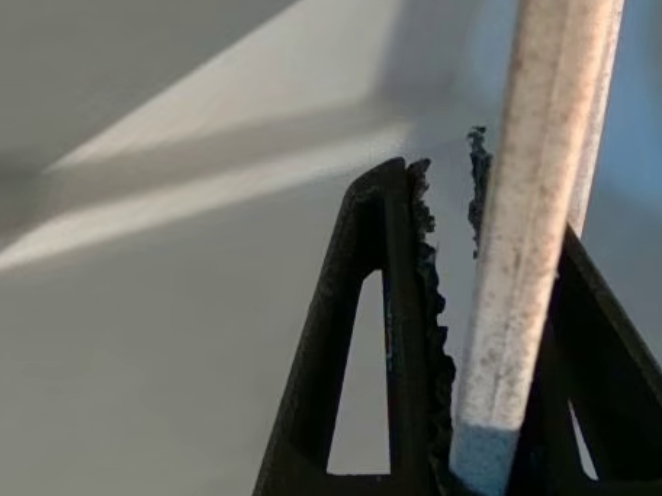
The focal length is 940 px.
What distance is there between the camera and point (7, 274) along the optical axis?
411 millimetres

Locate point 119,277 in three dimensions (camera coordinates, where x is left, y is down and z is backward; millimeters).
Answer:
(96, 14, -432)

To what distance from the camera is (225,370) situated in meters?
0.403

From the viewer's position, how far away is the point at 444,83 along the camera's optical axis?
688 millimetres

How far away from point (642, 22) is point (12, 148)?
42.8 cm

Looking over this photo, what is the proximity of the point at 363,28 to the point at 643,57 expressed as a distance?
0.205m

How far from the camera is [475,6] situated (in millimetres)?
675

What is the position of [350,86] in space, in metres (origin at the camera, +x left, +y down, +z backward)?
(-0.014, -0.105, -0.606)

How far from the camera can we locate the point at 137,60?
1.503 feet

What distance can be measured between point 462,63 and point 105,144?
325 millimetres

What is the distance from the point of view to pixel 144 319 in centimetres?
41.5

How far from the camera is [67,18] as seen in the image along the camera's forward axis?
41.3 centimetres

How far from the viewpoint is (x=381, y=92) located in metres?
0.634

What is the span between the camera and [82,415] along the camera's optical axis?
1.182 ft

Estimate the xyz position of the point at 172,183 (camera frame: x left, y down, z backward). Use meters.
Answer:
(0.080, -0.033, -0.478)
